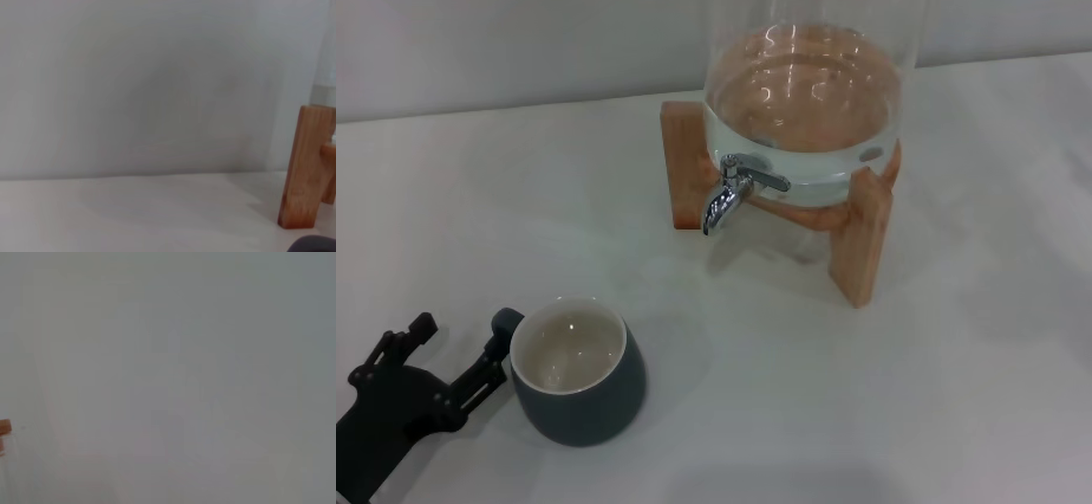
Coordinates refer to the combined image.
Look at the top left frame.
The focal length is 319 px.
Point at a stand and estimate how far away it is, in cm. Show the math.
Position in the image: (307, 165)
Edges: (302, 228), (326, 106)
Size in pixels = sqrt((326 - 302)**2 + (228 - 106)**2) = 124 px
Physical size ~ 14.0 cm
Distance from the camera = focal length * physical size / size in pixels = 319 * 14.0 / 124 = 36.0 cm
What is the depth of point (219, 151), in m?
0.548
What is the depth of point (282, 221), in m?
0.365
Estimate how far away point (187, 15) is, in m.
0.467
